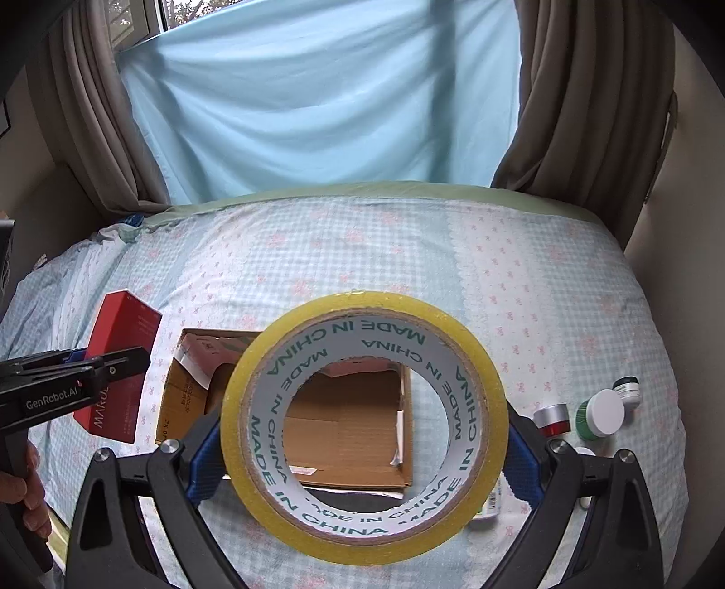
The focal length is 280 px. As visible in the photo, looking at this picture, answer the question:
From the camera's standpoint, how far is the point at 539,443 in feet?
0.23

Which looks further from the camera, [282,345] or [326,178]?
[326,178]

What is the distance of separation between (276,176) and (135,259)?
0.56m

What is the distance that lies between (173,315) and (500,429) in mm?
598

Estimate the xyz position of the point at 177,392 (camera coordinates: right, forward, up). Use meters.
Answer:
(-0.258, 0.310, -0.113)

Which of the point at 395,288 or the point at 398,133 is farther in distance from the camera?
the point at 398,133

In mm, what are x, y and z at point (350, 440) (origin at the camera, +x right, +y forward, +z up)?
(-17, 336, -170)

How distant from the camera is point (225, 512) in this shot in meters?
0.28

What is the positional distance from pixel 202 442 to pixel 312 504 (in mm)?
43

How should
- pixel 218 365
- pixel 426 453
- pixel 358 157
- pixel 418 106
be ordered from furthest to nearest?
pixel 358 157 → pixel 418 106 → pixel 218 365 → pixel 426 453

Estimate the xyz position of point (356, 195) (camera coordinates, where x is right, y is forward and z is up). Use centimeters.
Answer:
(-1.6, 61.7, 27.1)

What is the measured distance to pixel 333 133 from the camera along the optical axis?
731 mm

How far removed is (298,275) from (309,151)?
541mm

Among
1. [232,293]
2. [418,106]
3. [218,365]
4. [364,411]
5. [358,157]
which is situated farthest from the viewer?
[358,157]

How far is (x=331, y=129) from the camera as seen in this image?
0.72 m

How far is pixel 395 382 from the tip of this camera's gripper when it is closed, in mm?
252

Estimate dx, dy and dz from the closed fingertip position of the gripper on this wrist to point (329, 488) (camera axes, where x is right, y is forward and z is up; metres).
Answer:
(-0.034, 0.099, -0.135)

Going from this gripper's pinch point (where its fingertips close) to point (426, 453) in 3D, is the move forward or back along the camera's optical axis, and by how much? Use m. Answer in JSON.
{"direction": "forward", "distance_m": 0.192}

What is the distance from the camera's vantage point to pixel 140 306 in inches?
6.74

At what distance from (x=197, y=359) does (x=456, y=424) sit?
38.5 cm

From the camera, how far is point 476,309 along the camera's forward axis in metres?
0.43

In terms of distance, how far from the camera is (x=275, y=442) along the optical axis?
0.09 metres

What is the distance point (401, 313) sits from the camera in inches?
3.71

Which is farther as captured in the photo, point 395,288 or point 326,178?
point 326,178

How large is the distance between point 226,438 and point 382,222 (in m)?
0.54

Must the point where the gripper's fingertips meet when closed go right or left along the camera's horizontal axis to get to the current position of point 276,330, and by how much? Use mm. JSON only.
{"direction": "left", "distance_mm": 31}

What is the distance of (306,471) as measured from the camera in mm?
263
